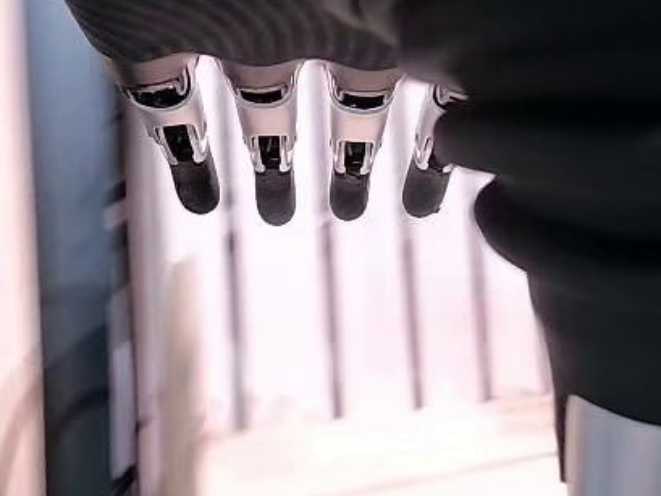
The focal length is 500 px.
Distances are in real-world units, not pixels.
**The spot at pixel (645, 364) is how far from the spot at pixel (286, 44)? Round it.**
roughly 3 inches

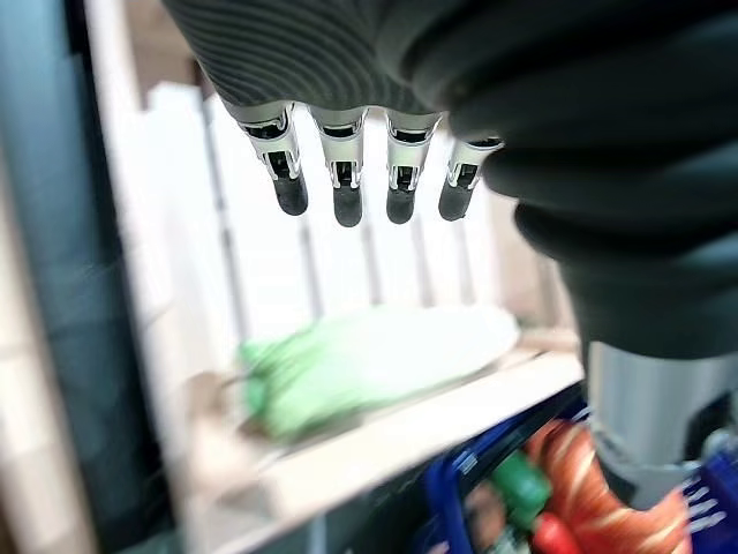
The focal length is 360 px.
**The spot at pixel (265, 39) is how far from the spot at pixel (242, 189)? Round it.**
roughly 12 inches

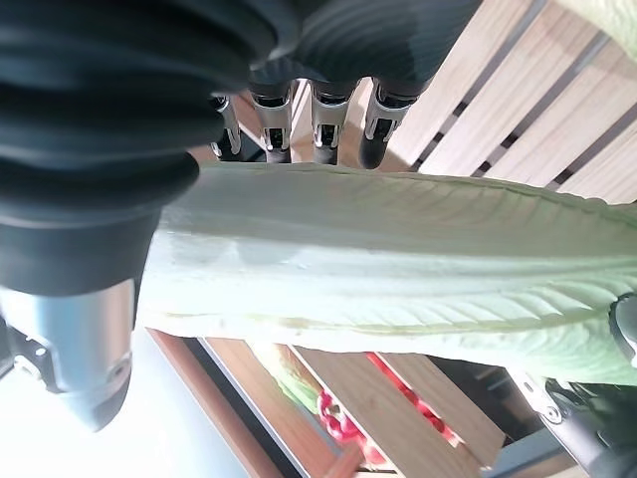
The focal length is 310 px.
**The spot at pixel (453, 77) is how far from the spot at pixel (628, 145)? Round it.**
roughly 9 inches

